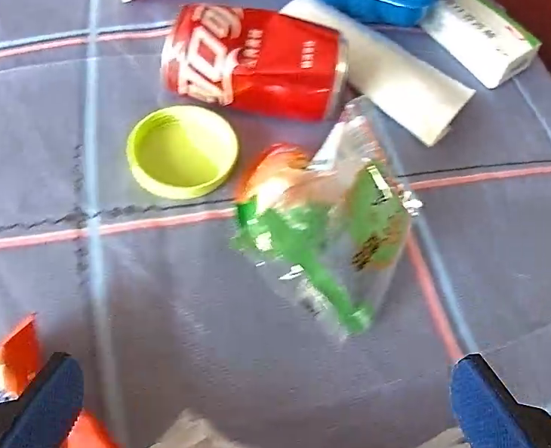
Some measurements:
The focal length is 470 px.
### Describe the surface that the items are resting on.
They are on a grey cloth crossed by red and pale blue lines.

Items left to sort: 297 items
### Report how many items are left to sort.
There are 297 items left to sort.

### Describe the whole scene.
Several items are spread out on a grey cloth with coloured lines, including a red can, a yellow-green round lid, a crinkled clear and green wrapper and a white cylinder. A white box and something blue are at the top edge. Two dark gripper fingertips show at the lower left and right.

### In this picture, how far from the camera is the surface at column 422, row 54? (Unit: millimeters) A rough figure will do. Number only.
342

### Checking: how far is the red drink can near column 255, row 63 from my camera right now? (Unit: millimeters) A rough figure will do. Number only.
234

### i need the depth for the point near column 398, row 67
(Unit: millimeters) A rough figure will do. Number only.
285

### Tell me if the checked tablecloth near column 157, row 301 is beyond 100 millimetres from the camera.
Yep

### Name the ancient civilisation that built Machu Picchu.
The Inca

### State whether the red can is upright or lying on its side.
Lying on its side

